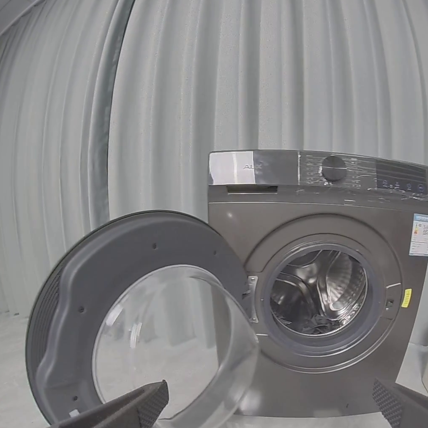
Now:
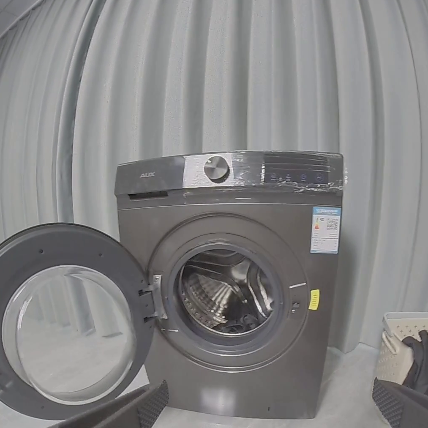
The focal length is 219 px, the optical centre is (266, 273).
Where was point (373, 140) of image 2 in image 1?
[424, 150]
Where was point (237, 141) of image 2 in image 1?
[296, 141]
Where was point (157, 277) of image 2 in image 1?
[253, 278]
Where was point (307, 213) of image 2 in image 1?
[409, 218]
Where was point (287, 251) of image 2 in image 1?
[388, 253]
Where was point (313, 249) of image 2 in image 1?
[411, 252]
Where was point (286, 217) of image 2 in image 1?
[392, 222]
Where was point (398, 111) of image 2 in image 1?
out of view
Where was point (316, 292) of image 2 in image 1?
[408, 291]
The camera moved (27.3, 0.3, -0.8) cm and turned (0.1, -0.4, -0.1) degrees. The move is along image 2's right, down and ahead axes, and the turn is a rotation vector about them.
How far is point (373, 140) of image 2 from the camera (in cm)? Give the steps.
Same point in image 1: (424, 150)
Lens distortion: too large to triangulate
Depth by eye ≈ 78.9 cm
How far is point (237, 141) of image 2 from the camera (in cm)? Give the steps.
Same point in image 1: (296, 141)
Lens distortion: too large to triangulate
Depth by eye ≈ 89.4 cm
